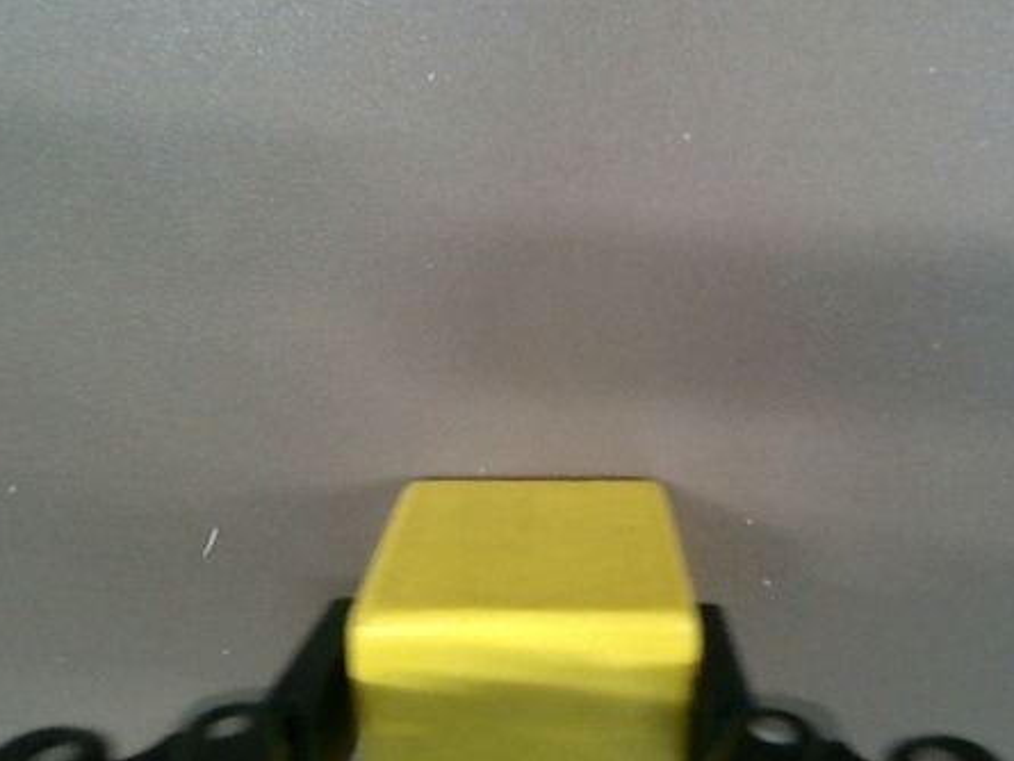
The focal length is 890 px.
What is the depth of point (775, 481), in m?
0.17
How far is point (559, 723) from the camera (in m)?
0.13
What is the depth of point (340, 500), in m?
0.17
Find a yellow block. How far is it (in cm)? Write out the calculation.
Position in the image: (525, 627)
Edges: (352, 676), (693, 676)
Span in the image = 693 - 352 = 341 px
Real span ≈ 4.8 cm
Depth = focal length · real span / span in the image = 890 · 4.8 / 341 = 12.5 cm
